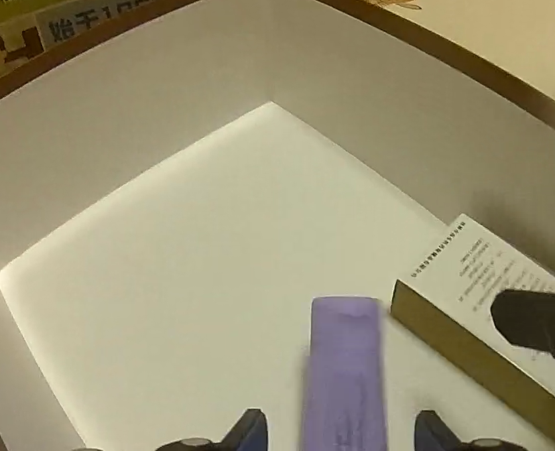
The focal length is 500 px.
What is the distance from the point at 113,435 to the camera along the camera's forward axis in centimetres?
22.5

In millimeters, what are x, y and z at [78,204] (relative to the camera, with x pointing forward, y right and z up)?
(314, -132, 17)

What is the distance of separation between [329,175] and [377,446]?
185 mm

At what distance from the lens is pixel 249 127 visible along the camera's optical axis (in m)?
0.363

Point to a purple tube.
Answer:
(345,423)

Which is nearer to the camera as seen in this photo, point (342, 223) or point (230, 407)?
point (230, 407)

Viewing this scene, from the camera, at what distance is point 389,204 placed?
12.19 inches

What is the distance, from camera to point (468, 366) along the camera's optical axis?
0.226 m

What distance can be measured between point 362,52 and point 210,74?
10.6 cm

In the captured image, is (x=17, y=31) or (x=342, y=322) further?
(x=17, y=31)

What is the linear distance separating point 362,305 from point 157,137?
18.4 centimetres

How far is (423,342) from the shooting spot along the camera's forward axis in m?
0.247

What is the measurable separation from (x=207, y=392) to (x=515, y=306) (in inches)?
6.27

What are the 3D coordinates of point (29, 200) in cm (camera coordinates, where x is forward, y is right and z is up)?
(28.4, -15.4, 2.0)

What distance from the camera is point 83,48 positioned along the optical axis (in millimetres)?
255

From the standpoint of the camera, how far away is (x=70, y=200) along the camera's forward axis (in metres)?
0.307

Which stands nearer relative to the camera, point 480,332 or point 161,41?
point 480,332

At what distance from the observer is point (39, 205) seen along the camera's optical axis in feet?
0.959
